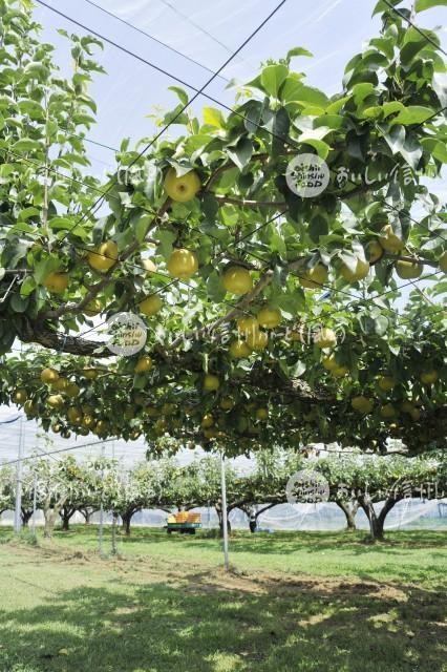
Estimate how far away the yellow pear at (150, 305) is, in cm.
254.1
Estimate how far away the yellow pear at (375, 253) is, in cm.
192.5
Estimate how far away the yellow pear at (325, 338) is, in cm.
305.9
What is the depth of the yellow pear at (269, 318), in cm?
229.7
